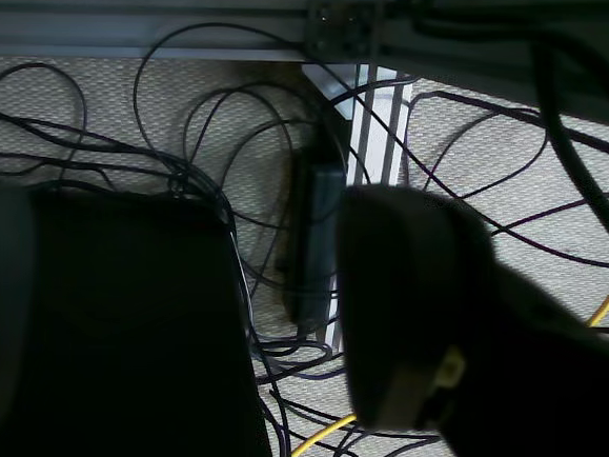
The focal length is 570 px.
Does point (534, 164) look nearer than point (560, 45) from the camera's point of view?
No

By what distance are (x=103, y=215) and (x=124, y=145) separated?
3.95 inches

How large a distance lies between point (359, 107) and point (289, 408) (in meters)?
0.41

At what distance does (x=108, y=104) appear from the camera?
0.61 metres

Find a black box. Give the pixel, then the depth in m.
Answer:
(104,378), 0.309 m

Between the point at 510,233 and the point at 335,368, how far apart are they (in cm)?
27.8

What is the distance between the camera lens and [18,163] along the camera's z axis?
0.62 meters

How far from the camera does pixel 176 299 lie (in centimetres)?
41.2

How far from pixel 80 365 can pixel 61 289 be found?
10.7 centimetres

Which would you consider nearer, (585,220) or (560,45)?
(560,45)

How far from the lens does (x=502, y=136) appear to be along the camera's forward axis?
727mm

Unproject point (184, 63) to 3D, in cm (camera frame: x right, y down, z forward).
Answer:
(-13.1, -17.8, 61.4)

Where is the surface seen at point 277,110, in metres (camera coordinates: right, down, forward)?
(-0.034, -0.131, 0.647)

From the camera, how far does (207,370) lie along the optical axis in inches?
13.12

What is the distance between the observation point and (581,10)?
280 mm

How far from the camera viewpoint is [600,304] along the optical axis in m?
0.82

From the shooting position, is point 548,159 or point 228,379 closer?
point 228,379

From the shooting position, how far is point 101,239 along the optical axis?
506mm
